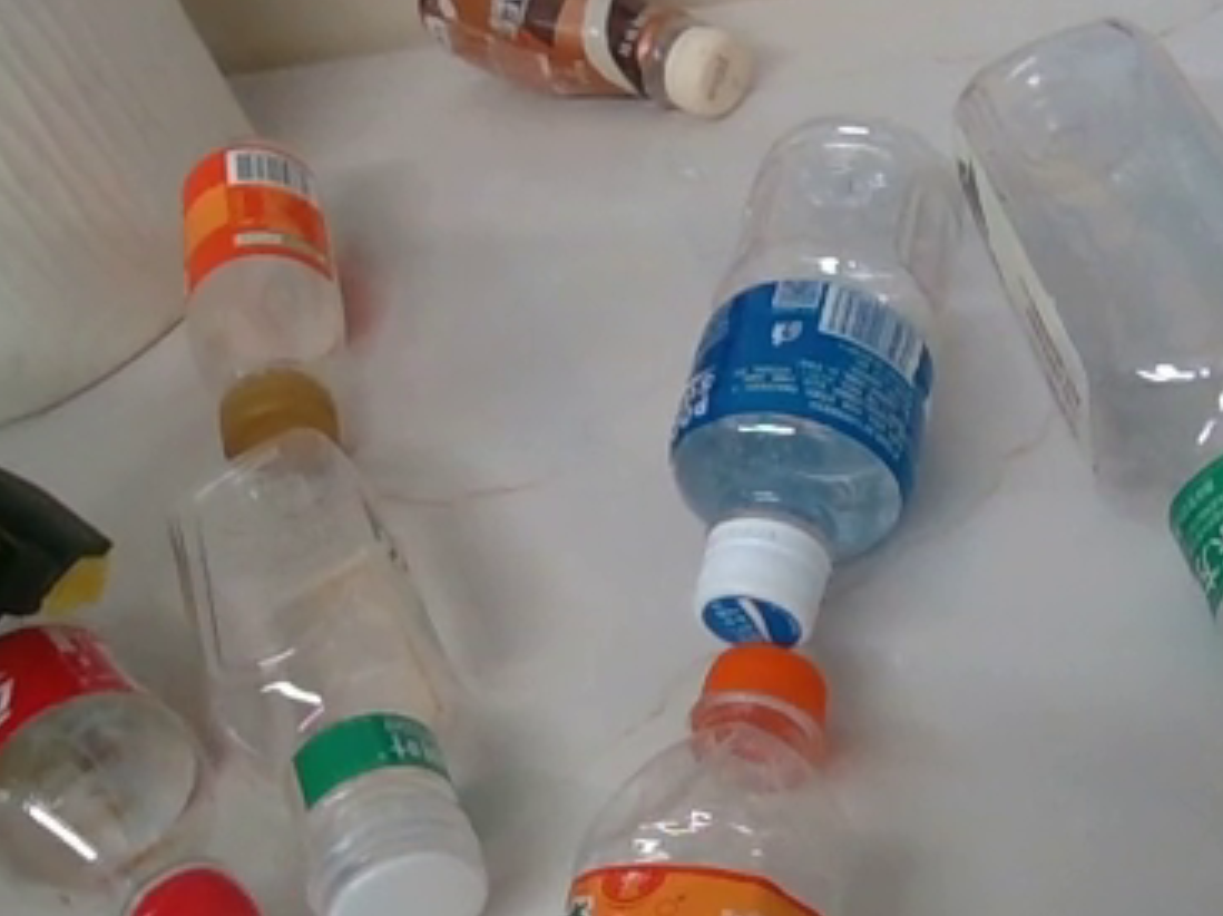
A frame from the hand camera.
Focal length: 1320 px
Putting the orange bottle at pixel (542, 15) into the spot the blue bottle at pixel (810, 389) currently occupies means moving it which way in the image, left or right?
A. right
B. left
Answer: A
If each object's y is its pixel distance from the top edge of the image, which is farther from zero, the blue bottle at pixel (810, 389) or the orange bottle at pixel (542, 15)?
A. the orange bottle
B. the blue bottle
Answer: B
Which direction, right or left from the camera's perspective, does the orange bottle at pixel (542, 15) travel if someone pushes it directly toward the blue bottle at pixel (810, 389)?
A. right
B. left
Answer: A
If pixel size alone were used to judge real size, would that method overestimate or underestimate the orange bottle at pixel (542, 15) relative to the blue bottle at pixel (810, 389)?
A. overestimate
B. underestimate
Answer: B
